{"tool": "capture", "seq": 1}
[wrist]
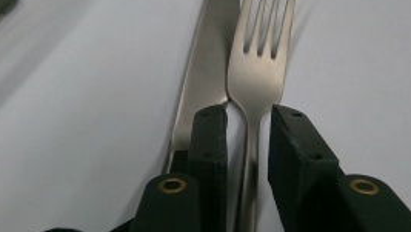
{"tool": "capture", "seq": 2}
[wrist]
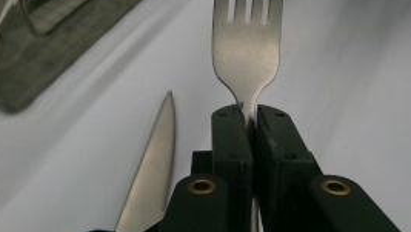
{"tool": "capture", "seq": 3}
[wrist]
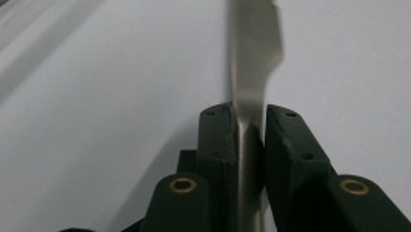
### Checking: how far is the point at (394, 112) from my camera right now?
12 cm

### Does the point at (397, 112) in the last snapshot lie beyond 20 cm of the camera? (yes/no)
no

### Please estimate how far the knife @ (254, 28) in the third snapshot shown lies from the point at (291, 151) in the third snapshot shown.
6 cm

